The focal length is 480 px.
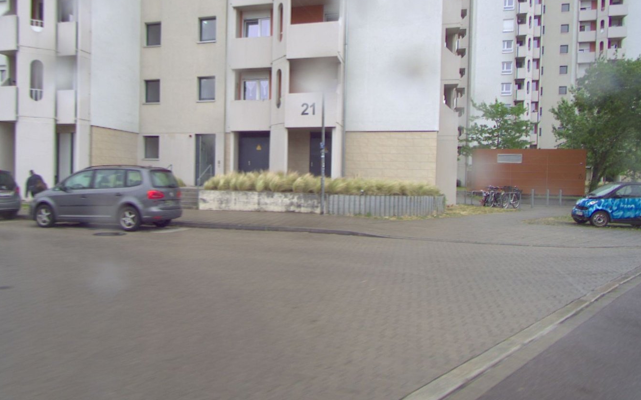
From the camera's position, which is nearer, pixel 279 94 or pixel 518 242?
pixel 518 242

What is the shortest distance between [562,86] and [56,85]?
64758mm

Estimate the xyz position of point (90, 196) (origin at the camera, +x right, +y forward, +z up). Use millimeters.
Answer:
(-5925, 11673, 73)

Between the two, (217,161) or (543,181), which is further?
(543,181)

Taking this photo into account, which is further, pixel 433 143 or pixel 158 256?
pixel 433 143

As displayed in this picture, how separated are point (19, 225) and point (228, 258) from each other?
812 cm

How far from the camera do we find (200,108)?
21.4 m

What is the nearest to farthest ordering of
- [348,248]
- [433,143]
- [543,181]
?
[348,248]
[433,143]
[543,181]

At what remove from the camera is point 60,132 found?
62.2ft

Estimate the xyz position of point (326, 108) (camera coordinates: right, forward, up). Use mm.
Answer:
(217, 18459, 3393)

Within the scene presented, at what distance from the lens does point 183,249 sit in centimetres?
870

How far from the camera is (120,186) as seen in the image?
11649 millimetres

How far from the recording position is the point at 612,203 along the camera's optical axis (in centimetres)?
1736

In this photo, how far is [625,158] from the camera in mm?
40075

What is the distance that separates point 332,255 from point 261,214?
24.5 ft

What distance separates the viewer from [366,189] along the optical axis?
55.5ft

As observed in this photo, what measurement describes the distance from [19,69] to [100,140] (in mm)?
3989

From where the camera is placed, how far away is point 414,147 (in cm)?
1995

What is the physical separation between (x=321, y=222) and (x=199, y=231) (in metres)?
3.71

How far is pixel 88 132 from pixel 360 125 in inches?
442

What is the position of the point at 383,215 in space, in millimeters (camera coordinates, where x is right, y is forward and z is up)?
(2112, 16811, -498)

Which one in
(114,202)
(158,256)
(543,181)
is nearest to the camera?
(158,256)

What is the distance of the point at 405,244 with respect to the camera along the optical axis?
10507 mm
